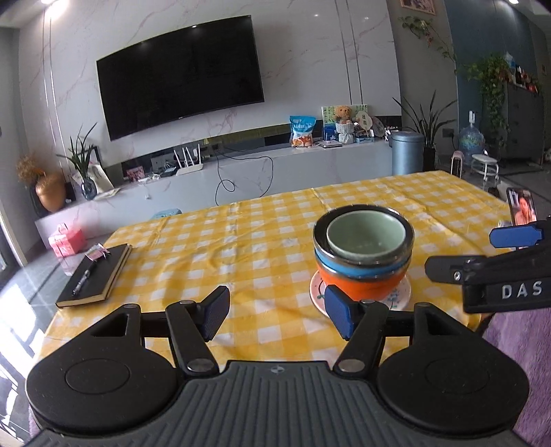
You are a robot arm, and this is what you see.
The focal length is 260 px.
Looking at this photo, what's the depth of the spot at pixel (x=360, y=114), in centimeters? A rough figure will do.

180 centimeters.

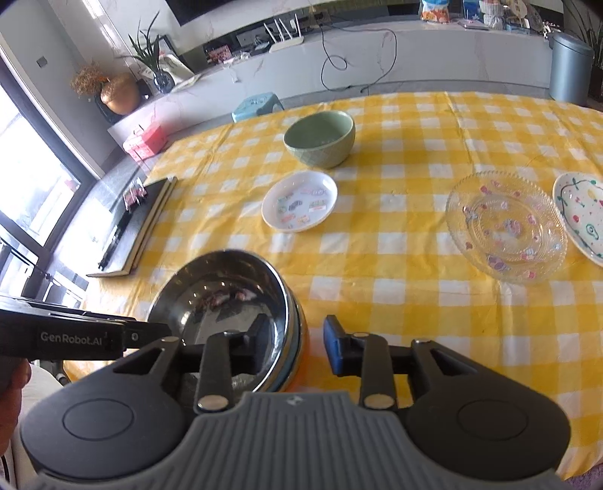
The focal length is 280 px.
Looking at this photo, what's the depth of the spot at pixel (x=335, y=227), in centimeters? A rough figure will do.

32 centimeters.

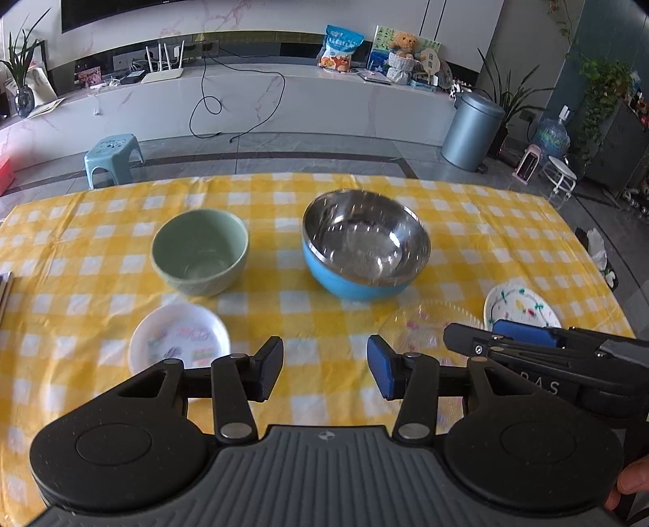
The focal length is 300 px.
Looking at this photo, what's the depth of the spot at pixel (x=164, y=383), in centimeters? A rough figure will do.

8 centimeters.

